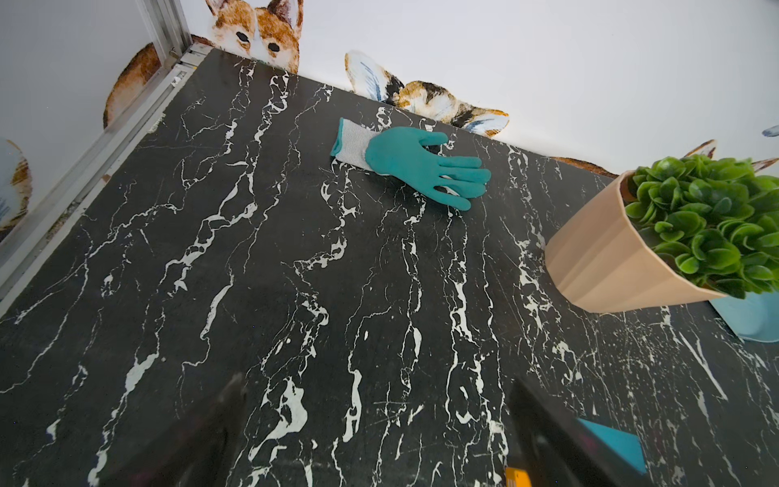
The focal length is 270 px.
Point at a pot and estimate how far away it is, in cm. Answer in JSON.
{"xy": [610, 274], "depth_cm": 28.3}
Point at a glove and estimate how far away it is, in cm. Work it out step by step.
Position in the image: (396, 156)
Opposite edges: (340, 125), (485, 186)
Size in pixels = √((485 - 340)² + (186 - 125)²) = 157 px
Real size ≈ 21.4 cm
Distance = focal length × real size / size in pixels = 270 × 21.4 / 157 = 36.8 cm
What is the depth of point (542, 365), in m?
0.303
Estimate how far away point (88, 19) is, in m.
0.308
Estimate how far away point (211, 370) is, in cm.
23.0
